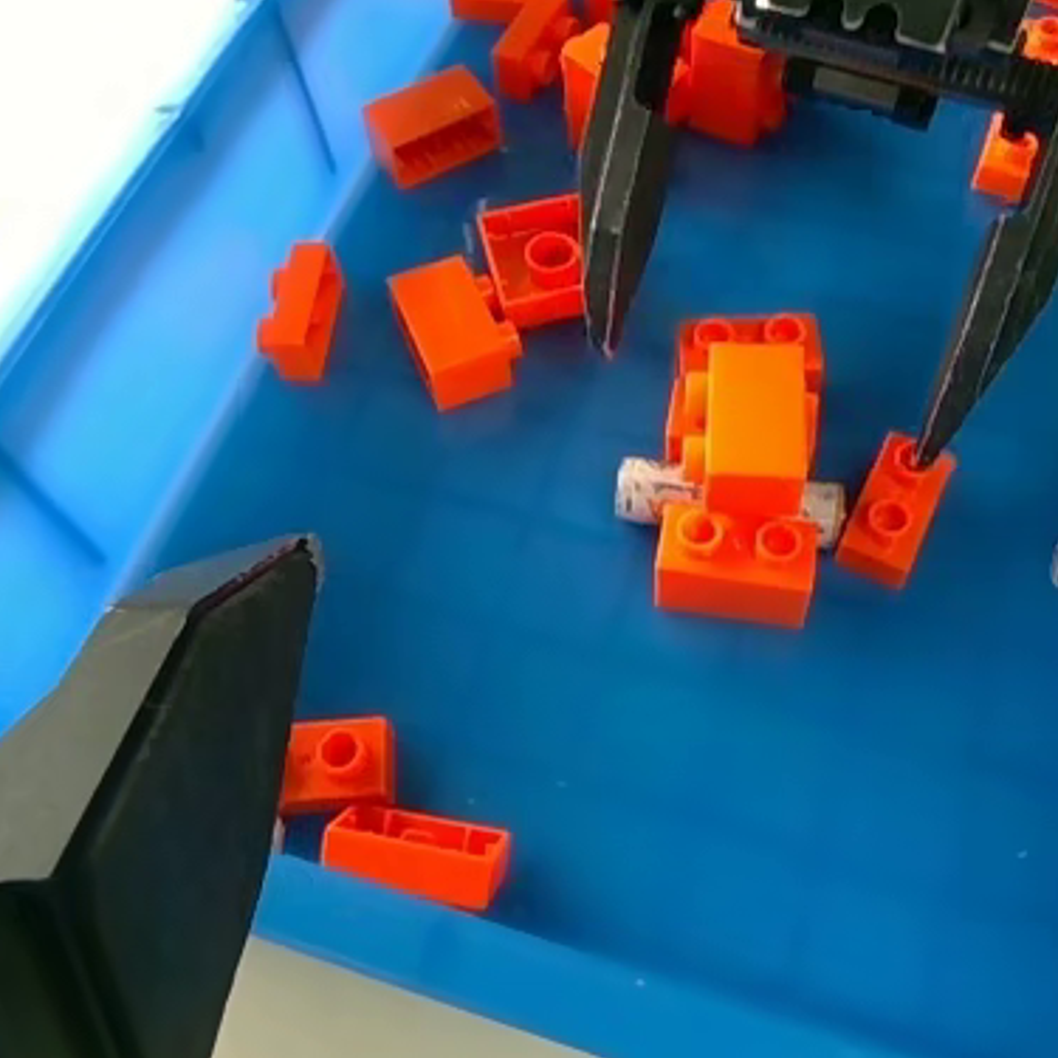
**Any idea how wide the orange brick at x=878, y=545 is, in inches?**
0.6 inches

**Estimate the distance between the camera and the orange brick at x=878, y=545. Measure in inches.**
8.7 inches

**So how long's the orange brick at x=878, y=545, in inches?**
1.0 inches

